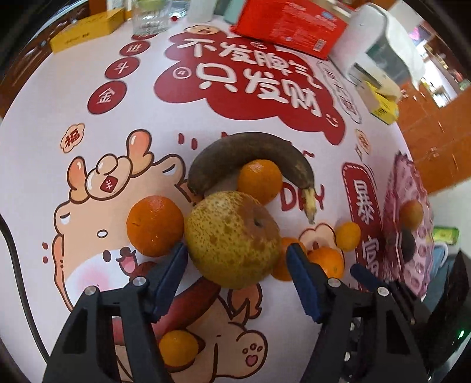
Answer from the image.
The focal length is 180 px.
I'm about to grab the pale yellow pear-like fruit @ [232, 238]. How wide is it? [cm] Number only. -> 5.9
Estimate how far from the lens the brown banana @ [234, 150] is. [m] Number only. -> 0.152
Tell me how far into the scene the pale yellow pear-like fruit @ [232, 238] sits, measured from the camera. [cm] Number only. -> 10.1
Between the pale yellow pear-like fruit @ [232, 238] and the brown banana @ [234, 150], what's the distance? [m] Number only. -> 0.082
